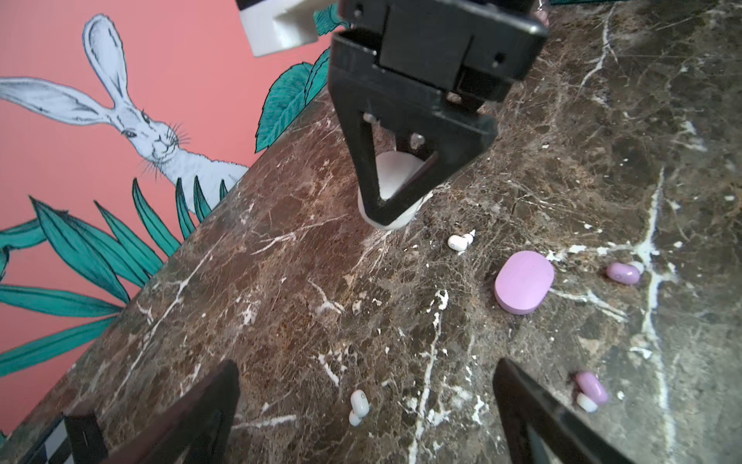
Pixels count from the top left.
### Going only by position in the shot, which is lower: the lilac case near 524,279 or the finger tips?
the finger tips

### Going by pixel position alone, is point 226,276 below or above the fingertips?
above

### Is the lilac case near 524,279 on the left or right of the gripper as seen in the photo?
right

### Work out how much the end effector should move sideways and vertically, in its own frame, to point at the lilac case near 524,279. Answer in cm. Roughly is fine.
right by 16, down by 7

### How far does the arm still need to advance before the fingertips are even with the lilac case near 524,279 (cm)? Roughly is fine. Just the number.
14

